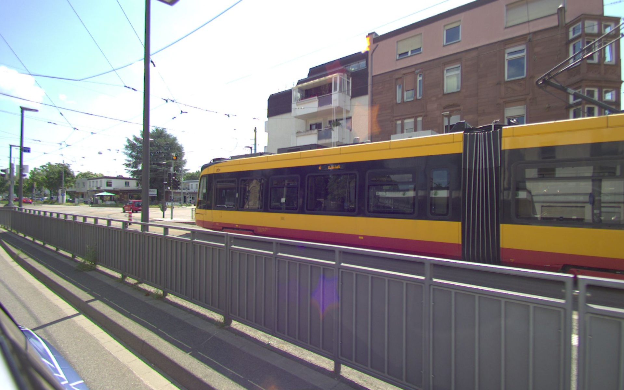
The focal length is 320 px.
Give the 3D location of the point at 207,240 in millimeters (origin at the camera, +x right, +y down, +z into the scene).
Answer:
(-3894, 1783, 12697)

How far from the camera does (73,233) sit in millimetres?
7001

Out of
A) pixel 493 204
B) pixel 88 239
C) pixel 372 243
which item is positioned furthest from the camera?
pixel 372 243

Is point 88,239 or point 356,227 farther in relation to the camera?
point 356,227

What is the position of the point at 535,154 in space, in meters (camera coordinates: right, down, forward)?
(4.74, -0.79, 6.72)

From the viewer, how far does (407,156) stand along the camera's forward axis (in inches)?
336

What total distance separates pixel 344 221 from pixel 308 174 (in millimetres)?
1993

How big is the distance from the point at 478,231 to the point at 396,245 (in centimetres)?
198

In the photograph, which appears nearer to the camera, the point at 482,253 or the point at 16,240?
the point at 482,253

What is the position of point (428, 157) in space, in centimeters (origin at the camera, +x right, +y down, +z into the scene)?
(304, -89, 814)

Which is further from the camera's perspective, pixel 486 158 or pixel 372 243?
pixel 372 243

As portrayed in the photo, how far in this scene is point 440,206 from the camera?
26.7 feet

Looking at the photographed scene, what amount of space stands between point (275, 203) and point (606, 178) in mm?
8806

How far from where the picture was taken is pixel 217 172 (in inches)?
557

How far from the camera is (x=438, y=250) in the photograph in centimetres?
792

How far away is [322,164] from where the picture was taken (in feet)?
34.5

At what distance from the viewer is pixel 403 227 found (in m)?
8.51

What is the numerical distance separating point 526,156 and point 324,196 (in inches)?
306

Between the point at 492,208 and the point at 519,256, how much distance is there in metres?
1.11

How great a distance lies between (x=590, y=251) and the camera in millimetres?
6094

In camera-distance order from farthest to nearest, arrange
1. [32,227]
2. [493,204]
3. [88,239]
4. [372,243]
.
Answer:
[32,227] > [372,243] > [493,204] > [88,239]

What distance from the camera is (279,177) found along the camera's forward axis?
11.6 m

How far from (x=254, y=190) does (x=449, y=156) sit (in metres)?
10.3
